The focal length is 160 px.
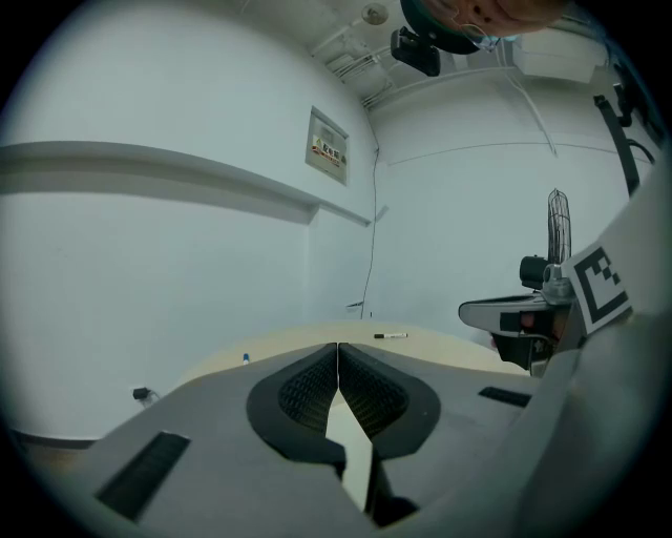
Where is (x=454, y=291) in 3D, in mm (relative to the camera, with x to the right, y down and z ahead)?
(1025, 222, 1190)

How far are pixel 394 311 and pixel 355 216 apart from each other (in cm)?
102.4

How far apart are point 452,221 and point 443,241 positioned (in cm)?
19.7

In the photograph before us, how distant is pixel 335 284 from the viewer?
1.277m

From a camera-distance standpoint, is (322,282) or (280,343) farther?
(322,282)

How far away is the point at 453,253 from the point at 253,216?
1552mm

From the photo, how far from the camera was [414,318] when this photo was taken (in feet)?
4.645

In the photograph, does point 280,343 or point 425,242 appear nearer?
point 280,343

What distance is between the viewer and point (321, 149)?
1.068 meters

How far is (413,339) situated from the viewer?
1.957 feet

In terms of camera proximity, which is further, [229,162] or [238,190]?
[238,190]

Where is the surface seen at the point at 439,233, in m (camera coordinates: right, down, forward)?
(0.933, -0.295, 1.277)

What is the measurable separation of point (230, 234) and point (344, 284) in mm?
950

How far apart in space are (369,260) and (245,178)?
133.0 centimetres

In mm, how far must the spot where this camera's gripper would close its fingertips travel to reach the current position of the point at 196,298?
854

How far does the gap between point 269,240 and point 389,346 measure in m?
0.852

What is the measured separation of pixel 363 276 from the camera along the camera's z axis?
62.79 inches

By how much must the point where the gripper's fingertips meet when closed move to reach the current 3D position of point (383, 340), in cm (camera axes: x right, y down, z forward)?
(18.4, 25.2, 48.7)

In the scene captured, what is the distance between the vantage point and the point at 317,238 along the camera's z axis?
1.113m

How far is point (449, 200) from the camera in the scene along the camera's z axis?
120.1 centimetres

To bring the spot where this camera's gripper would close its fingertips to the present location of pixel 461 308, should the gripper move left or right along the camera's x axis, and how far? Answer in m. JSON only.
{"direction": "right", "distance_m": 0.148}

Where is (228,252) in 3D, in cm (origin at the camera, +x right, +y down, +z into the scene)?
(-56.6, -7.1, 73.5)

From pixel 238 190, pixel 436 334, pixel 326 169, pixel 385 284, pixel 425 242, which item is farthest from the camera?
pixel 385 284

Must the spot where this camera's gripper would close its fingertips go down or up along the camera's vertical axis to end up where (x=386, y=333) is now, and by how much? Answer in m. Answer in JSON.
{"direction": "down", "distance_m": 0.249}

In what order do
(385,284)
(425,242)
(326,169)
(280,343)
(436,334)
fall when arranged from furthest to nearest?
(385,284) → (425,242) → (326,169) → (436,334) → (280,343)

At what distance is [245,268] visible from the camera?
810 mm

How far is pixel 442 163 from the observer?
3.963 feet
